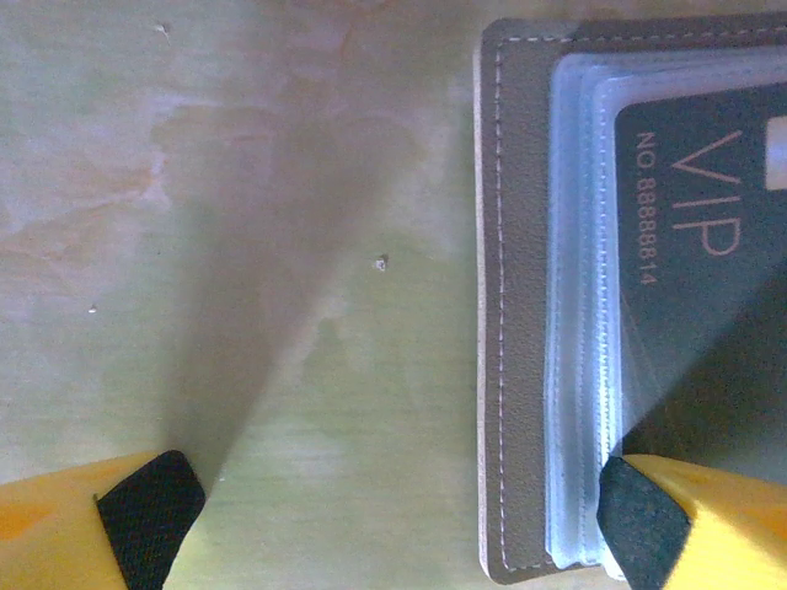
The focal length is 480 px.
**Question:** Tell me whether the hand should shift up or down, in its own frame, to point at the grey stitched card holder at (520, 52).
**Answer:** up

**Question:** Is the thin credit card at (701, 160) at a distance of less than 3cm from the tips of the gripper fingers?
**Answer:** no

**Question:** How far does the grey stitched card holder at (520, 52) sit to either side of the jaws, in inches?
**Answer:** 0.8in right

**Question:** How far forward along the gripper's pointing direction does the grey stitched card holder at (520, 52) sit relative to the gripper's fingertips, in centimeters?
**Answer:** 2.8cm

